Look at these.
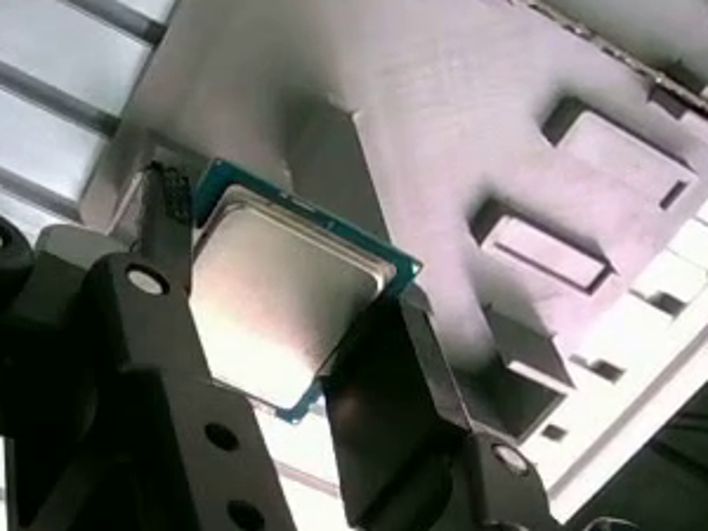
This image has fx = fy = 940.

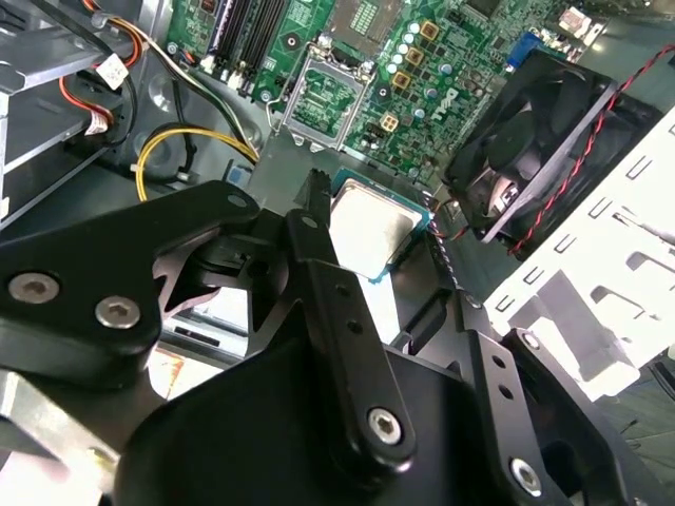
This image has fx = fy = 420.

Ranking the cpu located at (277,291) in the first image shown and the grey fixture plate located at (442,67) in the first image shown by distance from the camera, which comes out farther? grey fixture plate
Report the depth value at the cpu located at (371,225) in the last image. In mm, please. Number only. 149
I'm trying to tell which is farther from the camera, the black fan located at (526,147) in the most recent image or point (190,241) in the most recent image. black fan located at (526,147) in the most recent image
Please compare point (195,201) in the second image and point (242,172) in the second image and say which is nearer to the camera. point (195,201) in the second image
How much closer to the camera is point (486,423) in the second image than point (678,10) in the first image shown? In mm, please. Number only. 282
